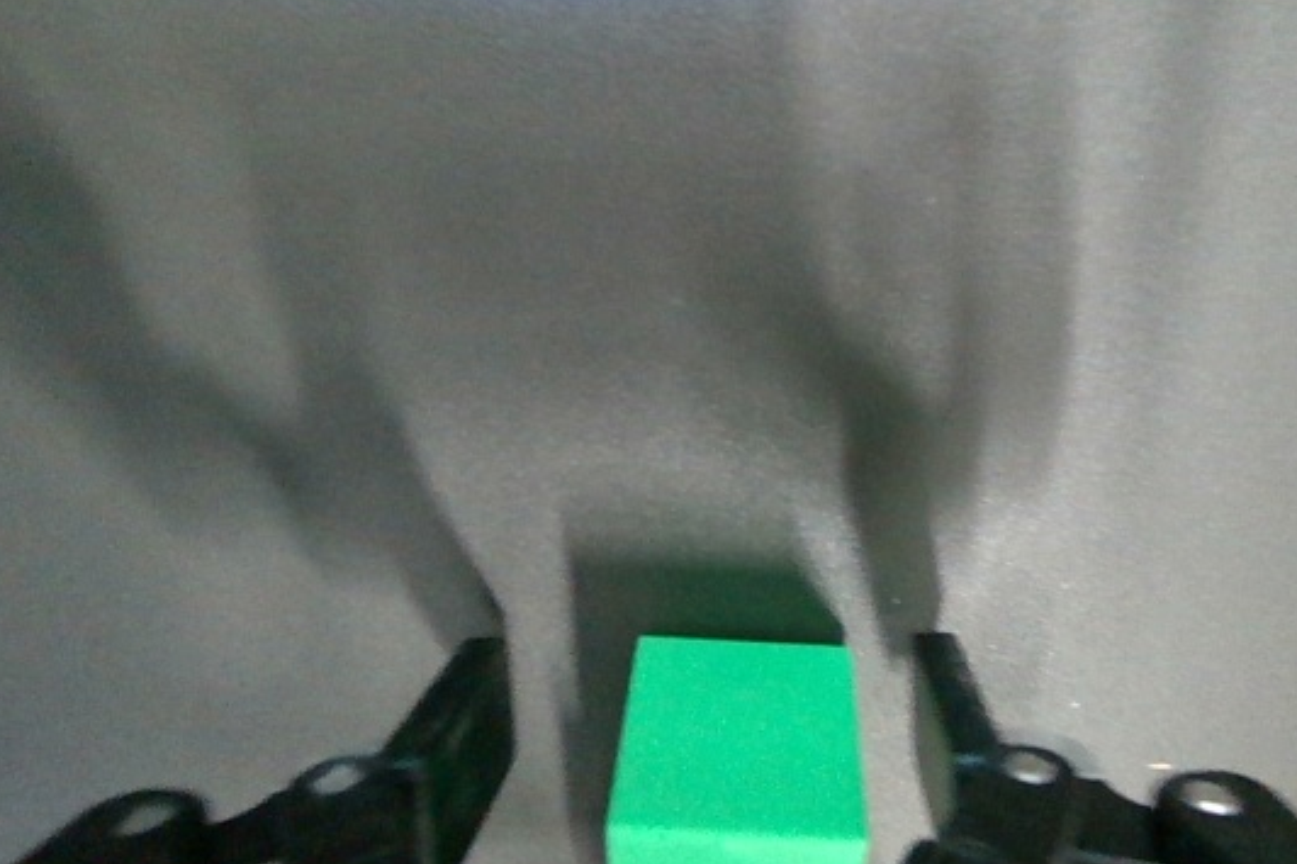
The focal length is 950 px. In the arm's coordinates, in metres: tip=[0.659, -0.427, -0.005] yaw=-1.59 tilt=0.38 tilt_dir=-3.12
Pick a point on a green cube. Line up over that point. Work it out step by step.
Green cube: pixel (736, 784)
Going straight down, the gripper lands at: (712, 717)
Offset right in the image ≈ 0.005 m
Offset up in the image ≈ 0.026 m, after correcting for the viewing angle (in raw pixels, the point is below the landing spot)
Image right, in the arm's axes = (cos(yaw), sin(yaw)) = (cos(-1.59), sin(-1.59)) = (-0.019, -1.000)
Image up, in the arm's axes = (-sin(yaw), cos(yaw)) = (1.000, -0.019)
Move = offset right × image right + offset up × image up = 0.005 × (-0.019, -1.000) + 0.026 × (1.000, -0.019) = (0.026, -0.005) m
Target = tip + move = (0.659, -0.427) + (0.026, -0.005) = (0.685, -0.432) m
Length of the move = √(0.026² + (-0.005)²) = 0.026 m
Lined up already (within 0.02 m)? 0.026 ≥ 0.02, so no
